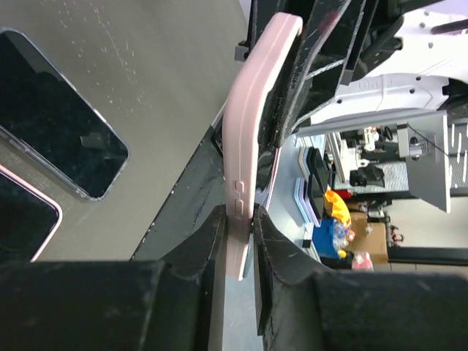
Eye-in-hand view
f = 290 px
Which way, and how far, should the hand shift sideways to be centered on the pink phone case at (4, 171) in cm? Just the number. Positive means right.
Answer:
-17.6
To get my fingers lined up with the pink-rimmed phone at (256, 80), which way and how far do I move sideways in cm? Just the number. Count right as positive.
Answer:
+0.5
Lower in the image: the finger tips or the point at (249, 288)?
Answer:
the point at (249, 288)
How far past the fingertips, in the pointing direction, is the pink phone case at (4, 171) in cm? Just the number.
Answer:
5.5
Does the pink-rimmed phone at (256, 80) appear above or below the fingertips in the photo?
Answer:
above
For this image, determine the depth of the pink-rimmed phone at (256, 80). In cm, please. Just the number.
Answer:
8.5
